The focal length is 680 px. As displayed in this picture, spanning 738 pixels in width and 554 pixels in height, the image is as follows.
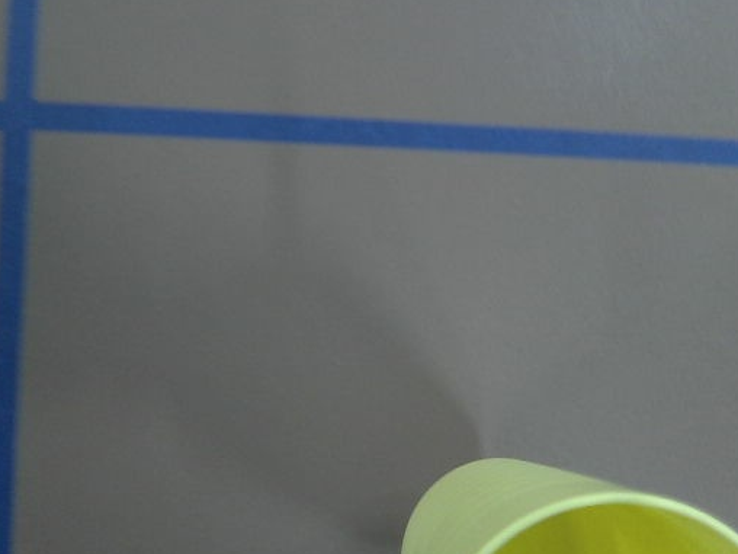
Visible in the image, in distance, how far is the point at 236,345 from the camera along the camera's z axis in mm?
252

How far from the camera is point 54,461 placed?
0.243 meters

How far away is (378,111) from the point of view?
10.28 inches

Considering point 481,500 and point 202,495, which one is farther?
point 202,495

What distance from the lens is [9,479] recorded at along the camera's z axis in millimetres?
241

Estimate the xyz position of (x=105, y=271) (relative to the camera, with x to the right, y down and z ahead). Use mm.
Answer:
(-97, -2, 248)

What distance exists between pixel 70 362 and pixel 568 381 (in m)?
0.187

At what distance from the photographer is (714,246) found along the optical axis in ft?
0.895

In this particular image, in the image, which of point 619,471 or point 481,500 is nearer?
point 481,500

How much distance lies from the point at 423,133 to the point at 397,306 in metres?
0.068

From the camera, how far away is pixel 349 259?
258 mm

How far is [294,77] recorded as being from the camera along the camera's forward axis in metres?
0.258

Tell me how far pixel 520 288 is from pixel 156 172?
14.7cm

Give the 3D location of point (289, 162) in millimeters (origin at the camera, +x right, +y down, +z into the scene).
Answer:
(-30, -44, 256)

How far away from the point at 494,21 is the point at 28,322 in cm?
21.2

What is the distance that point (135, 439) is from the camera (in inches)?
9.68

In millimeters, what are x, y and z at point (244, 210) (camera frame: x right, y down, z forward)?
(-47, -25, 253)

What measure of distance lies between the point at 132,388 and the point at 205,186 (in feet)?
0.259

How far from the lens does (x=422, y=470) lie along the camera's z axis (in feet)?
0.843

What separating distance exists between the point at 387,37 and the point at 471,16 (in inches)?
1.39

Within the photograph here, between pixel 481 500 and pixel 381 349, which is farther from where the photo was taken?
pixel 381 349
